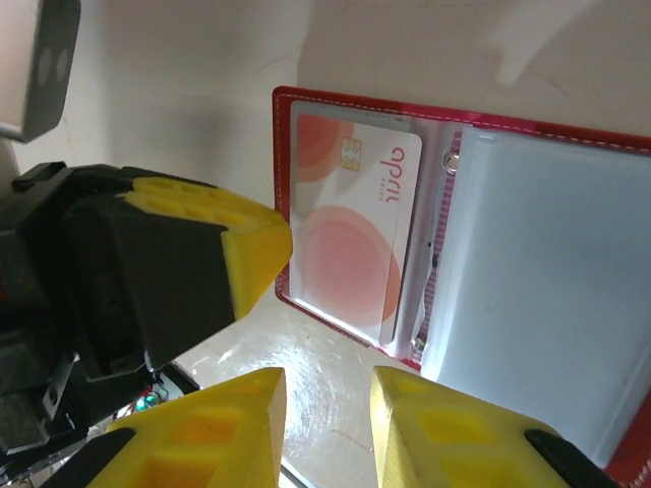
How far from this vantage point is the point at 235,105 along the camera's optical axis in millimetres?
189

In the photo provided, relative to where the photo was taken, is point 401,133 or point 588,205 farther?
point 401,133

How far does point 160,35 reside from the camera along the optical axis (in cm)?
21.2

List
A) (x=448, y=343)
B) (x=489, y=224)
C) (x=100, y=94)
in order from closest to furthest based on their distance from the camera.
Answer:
(x=489, y=224), (x=448, y=343), (x=100, y=94)

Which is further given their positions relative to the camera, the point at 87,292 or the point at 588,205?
the point at 87,292

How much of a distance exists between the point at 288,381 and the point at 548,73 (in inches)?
7.89

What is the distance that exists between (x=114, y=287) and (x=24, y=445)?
0.166 feet

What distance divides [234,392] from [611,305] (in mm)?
96

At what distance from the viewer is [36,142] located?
0.425 m

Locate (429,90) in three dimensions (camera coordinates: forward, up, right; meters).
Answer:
(0.126, 0.048, 0.034)

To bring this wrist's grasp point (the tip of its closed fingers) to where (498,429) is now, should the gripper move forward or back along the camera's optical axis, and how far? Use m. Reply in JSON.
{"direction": "back", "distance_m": 0.030}

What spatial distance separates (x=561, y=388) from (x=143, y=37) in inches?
10.13

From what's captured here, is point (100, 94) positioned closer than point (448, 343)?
No

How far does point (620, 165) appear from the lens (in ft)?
0.302

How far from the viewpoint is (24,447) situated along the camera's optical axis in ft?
0.383

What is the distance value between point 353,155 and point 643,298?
0.094 meters

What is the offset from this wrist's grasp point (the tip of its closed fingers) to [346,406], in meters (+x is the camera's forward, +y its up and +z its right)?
(0.113, -0.051, 0.010)

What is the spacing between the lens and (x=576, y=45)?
0.321 ft

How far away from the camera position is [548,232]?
0.349ft

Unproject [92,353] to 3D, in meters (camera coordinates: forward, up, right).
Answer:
(0.136, -0.037, -0.079)

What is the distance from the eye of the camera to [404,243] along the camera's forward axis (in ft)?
0.463

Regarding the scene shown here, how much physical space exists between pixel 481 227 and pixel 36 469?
384mm

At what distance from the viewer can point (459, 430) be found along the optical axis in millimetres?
70

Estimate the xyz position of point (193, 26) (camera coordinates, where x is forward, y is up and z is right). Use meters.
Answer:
(0.192, 0.105, -0.063)

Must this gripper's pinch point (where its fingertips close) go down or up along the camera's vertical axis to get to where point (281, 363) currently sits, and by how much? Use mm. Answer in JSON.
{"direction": "down", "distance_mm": 37}

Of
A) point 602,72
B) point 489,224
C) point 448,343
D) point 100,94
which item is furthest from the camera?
point 100,94

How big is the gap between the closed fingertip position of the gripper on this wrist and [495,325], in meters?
0.062
